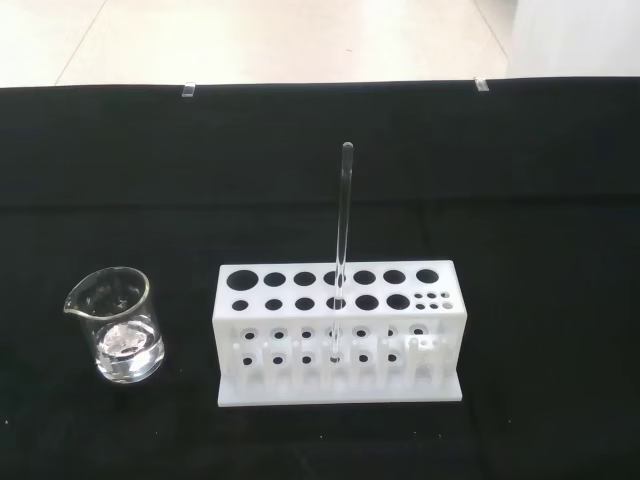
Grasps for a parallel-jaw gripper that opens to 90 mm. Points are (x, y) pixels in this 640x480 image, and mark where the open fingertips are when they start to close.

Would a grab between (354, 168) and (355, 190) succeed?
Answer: Yes

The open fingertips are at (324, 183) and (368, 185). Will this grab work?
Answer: Yes

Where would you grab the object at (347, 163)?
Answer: [[324, 181], [364, 171]]

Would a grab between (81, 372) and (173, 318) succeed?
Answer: No

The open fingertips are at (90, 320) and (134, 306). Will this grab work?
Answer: No

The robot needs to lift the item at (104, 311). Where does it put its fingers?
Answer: [[61, 330], [160, 297]]

